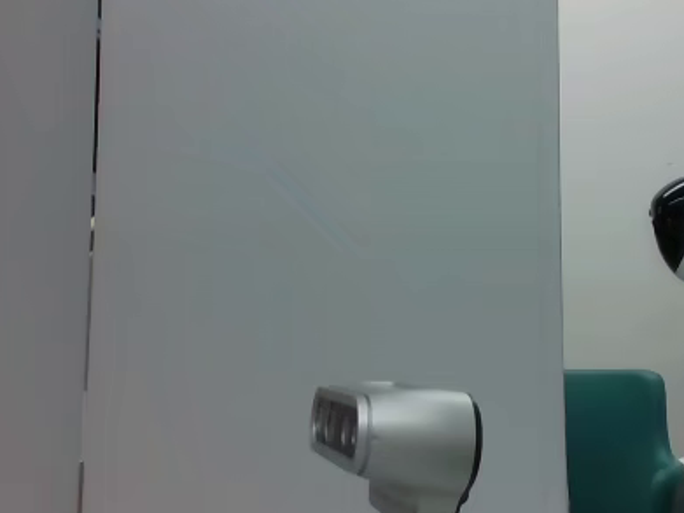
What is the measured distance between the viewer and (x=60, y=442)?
863 mm

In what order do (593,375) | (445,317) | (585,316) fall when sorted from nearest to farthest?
1. (445,317)
2. (593,375)
3. (585,316)

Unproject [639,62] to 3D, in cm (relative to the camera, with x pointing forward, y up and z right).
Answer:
(274.5, 50.3, 76.9)

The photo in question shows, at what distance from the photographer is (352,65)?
0.897 meters

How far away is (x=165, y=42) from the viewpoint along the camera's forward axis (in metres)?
0.934

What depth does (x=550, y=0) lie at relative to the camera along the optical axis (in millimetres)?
870

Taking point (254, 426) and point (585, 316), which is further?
point (585, 316)

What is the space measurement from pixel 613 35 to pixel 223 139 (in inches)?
82.20

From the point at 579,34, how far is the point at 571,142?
29.7 cm

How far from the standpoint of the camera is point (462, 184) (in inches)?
34.02

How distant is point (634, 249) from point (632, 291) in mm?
107

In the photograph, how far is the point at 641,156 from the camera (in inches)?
106.33

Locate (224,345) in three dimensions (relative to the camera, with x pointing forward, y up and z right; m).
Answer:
(0.886, -0.074, -0.097)

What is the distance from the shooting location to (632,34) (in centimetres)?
276.3

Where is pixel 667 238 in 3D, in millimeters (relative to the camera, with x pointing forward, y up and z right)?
(2118, 35, 648)

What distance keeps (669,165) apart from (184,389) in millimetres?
2057

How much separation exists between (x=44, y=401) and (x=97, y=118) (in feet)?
0.835

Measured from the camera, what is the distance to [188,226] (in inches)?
35.69

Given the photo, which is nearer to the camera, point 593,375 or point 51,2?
point 51,2

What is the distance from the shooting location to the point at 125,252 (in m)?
0.914

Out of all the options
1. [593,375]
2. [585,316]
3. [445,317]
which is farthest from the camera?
[585,316]

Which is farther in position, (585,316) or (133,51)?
(585,316)

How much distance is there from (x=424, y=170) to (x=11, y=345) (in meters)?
0.348
